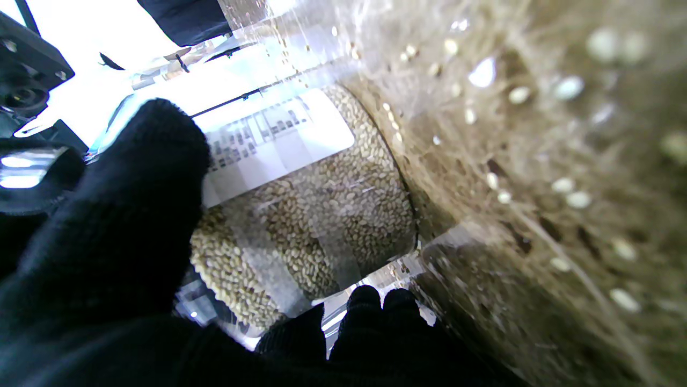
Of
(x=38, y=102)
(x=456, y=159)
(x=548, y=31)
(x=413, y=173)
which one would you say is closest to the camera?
(x=548, y=31)

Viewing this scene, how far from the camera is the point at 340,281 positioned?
9.5 cm

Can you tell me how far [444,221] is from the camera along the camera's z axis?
0.278 ft

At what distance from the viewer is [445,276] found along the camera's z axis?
0.103 m

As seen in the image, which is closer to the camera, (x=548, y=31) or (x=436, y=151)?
(x=548, y=31)

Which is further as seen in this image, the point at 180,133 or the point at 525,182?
the point at 180,133

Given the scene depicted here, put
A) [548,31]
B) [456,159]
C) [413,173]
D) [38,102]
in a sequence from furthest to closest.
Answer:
[38,102] → [413,173] → [456,159] → [548,31]

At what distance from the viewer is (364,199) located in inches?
3.75

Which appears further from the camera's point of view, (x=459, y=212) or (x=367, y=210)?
(x=367, y=210)

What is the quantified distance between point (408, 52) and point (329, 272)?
64 millimetres

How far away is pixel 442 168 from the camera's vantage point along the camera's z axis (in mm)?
72

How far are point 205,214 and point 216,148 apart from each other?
2.0 centimetres

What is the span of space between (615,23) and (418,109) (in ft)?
0.141

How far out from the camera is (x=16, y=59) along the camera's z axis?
0.127 meters

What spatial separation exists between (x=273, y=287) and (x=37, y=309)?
0.162 ft

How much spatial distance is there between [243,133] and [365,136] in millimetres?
38

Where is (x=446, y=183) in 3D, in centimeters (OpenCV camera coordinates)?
(2.5, -0.4, 7.4)

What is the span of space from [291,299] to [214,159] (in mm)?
47

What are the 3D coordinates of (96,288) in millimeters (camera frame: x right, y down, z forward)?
(-47, 17, 54)

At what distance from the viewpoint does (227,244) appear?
81 millimetres

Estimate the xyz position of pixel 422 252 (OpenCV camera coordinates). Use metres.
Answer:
(0.028, 0.020, 0.109)

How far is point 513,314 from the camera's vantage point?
7.3 centimetres

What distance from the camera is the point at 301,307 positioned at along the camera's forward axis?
9.4 centimetres
